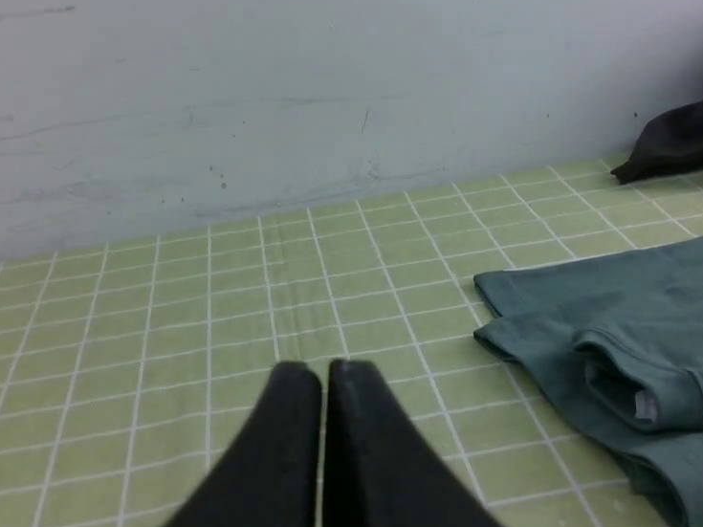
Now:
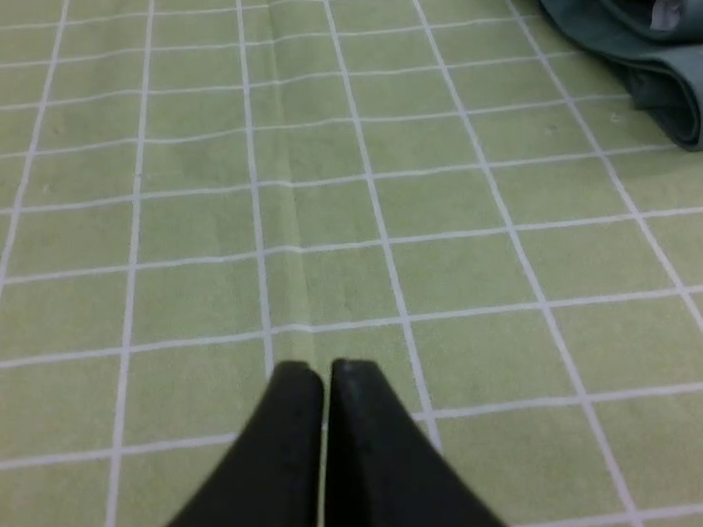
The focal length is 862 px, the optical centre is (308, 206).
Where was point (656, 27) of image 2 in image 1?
[640, 416]
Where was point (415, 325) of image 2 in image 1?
out of view
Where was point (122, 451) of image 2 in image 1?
out of view
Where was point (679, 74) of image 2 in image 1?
[662, 471]
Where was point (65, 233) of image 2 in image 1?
out of view
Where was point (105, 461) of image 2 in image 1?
out of view
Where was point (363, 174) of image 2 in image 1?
out of view
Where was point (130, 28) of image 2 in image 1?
[192, 429]
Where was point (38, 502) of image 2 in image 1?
out of view
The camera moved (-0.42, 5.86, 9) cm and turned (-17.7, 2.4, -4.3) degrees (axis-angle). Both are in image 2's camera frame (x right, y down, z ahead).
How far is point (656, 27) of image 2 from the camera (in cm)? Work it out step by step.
Same point in image 1: (640, 416)
Lens distortion: small
Corrected for the turn = (640, 416) rotated by (17.7, -2.4, 4.3) degrees = (584, 167)
Shift in y = 167 - 27 = 140 px
Pixels from centre = 167 - 206 = -39 px
Depth = (focal length · move down - pixels from centre · move ahead) / shift = (862 · 5.86 - (-39) · 9) / 140 = (5051.32 - (-351)) / 140 = 5402.32 / 140 = 38.6 cm
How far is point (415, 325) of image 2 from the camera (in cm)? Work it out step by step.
Same point in image 1: out of view, so can't triangulate
Estimated depth ≈ 29.4 cm
